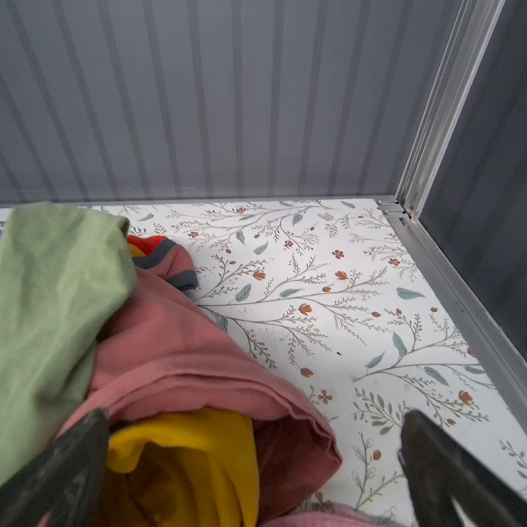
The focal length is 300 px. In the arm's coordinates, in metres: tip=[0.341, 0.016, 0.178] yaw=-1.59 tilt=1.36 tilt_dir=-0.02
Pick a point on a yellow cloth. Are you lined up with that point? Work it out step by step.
Yellow cloth: at (181, 478)
Spot straight below the gripper: (248, 516)
Gap right in the image ≈ -0.038 m
Gap up in the image ≈ 0.016 m
Image right, in the arm's axes = (cos(yaw), sin(yaw)) = (cos(-1.59), sin(-1.59)) = (-0.019, -1.000)
Image up, in the arm's axes = (-sin(yaw), cos(yaw)) = (1.000, -0.019)
Move = gap right × image right + gap up × image up = -0.038 × (-0.019, -1.000) + 0.016 × (1.000, -0.019) = (0.017, 0.038) m
New position = tip + move = (0.341, 0.016) + (0.017, 0.038) = (0.358, 0.054) m
Length of the move = √(0.017² + 0.038²) = 0.042 m
Lined up (within 0.02 m)? 0.042 ≥ 0.02, so no
